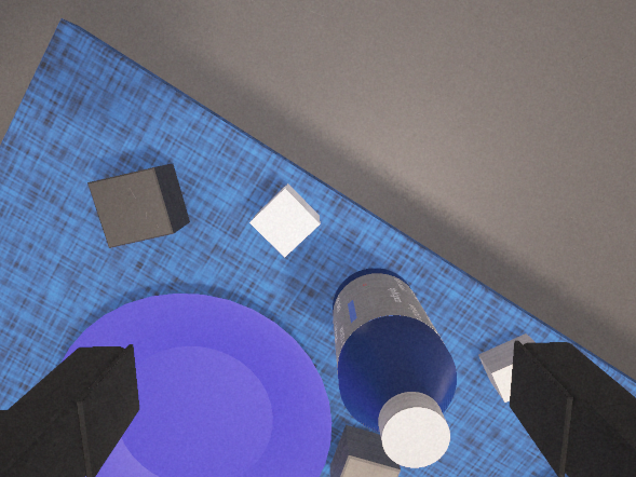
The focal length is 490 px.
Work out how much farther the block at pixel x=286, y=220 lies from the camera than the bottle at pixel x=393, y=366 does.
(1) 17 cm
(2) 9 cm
(2) 9 cm

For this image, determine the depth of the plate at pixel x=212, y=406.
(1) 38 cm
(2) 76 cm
(1) 38 cm

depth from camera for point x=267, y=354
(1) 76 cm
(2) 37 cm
(2) 37 cm

